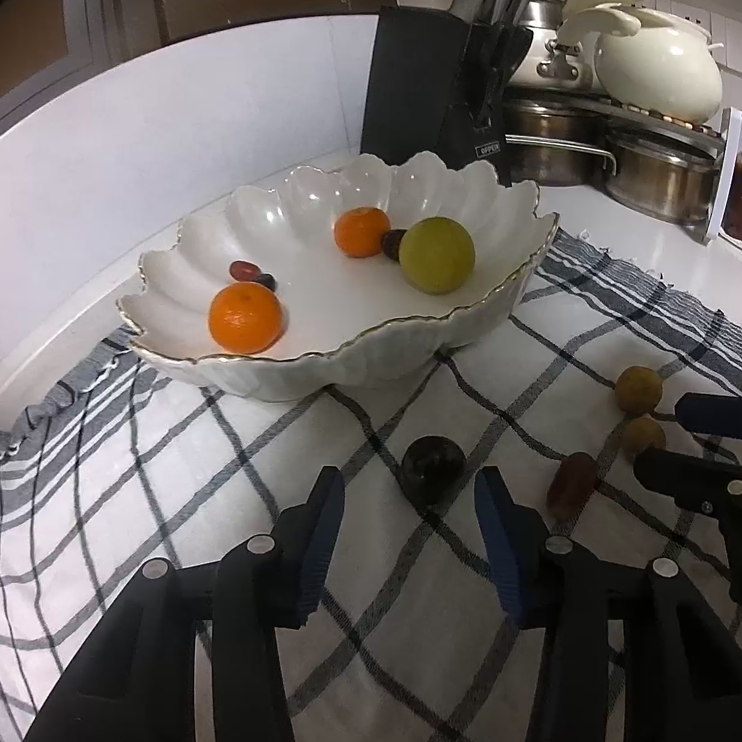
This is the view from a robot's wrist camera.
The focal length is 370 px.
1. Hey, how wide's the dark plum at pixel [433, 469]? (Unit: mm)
Width-wise, the dark plum at pixel [433, 469] comes in at 30mm.
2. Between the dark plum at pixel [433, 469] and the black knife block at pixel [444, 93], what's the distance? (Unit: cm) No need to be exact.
Straight-line distance, the dark plum at pixel [433, 469] to the black knife block at pixel [444, 93]: 30cm.
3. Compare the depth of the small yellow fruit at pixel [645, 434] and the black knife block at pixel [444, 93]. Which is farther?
Of the small yellow fruit at pixel [645, 434] and the black knife block at pixel [444, 93], the one with the larger depth is the black knife block.
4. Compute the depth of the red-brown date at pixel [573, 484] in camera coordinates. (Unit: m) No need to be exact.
The distance between the lens and the red-brown date at pixel [573, 484] is 0.14m.
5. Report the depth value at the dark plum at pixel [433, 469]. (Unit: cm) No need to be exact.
The dark plum at pixel [433, 469] sits 14cm from the camera.
